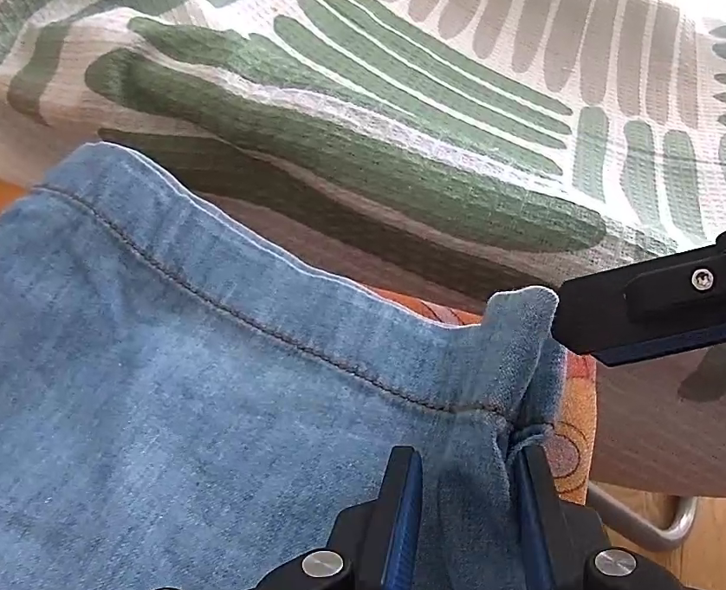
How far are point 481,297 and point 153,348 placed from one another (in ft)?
0.42

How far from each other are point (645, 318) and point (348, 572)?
8.1 cm

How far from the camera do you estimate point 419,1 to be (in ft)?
1.62

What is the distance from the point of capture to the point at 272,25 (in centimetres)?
36.2

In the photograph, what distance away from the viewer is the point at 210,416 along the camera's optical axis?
14.4 centimetres

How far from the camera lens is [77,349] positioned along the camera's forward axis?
0.15 meters

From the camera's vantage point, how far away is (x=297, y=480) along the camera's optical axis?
0.440 ft

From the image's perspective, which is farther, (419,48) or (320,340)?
(419,48)

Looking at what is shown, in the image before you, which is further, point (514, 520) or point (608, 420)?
point (608, 420)

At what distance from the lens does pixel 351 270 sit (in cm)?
23.9

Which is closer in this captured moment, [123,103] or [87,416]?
[87,416]

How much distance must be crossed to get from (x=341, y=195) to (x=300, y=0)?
270 millimetres

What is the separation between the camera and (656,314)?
0.10m

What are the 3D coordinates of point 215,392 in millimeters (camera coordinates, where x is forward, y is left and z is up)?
(150, 44, -28)

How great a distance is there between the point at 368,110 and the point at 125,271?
0.383 ft

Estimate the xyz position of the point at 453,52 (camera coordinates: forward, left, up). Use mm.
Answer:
(460, -76, 229)

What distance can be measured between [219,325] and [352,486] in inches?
2.64

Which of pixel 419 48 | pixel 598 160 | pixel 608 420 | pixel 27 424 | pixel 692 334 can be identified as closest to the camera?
pixel 692 334

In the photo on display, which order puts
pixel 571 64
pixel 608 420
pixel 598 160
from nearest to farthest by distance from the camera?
pixel 608 420 < pixel 598 160 < pixel 571 64

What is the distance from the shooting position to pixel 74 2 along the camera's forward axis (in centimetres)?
24.1

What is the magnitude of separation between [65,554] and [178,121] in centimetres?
18.8

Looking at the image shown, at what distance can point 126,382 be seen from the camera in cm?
14.7

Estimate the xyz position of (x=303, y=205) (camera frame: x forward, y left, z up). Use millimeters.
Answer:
(232, 27, 39)
